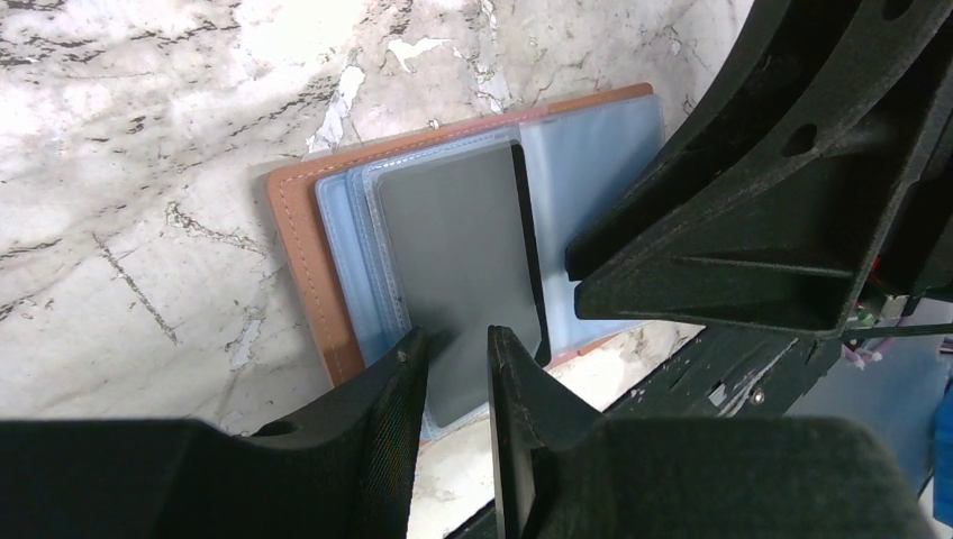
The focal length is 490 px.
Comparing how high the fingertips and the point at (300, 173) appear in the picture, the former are lower.
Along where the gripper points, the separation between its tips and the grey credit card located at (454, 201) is 1.3 inches.
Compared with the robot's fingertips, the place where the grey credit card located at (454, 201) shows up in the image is higher.
